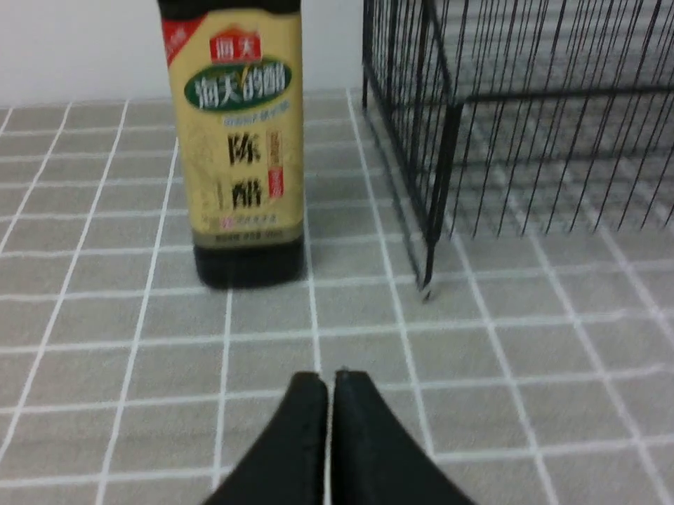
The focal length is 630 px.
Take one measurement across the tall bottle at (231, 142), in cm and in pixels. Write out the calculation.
True size: about 6.2 cm
Opposite edges: (180, 144), (303, 141)
Size in pixels = sqrt((303 - 180)^2 + (144 - 141)^2) = 123 px
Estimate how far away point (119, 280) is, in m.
0.375
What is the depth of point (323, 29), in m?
0.538
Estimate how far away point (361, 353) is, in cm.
33.3
